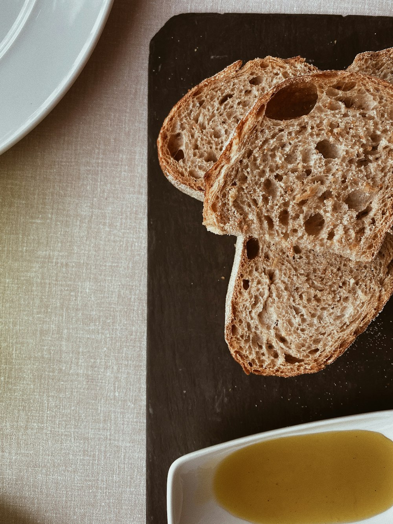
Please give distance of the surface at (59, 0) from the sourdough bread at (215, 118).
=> Roughly 12.1 cm
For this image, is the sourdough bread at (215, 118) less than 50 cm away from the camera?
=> Yes
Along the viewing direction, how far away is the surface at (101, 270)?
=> Roughly 41.3 cm
